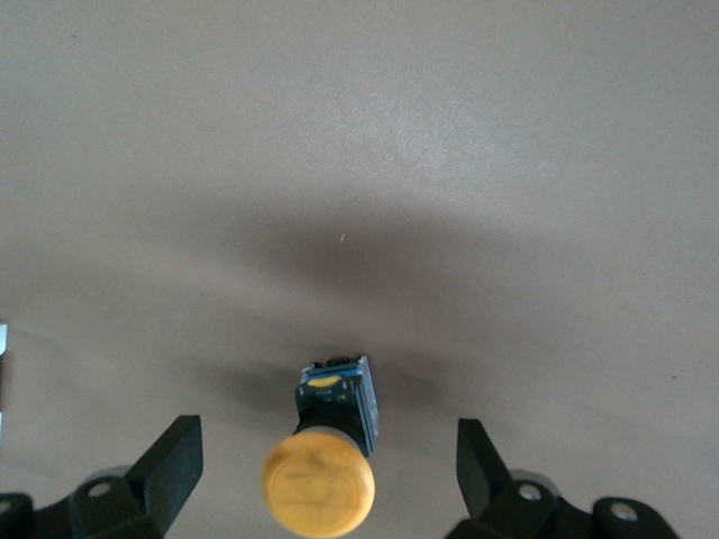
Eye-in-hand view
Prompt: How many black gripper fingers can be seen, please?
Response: Two fingers

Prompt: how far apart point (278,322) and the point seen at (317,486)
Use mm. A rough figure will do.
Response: roughly 92 mm

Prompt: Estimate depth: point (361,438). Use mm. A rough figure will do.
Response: Close to 174 mm.

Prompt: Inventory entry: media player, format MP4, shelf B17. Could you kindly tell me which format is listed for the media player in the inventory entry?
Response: The listed format is MP4.

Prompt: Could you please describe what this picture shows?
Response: A small object with a round yellow-orange end and a dark blue, patterned end is on a plain greyish surface, between two black gripper fingers.

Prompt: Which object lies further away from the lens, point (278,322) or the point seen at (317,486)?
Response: Point (278,322) is farther.

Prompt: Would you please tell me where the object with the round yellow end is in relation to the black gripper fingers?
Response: It is between the two black gripper fingers.

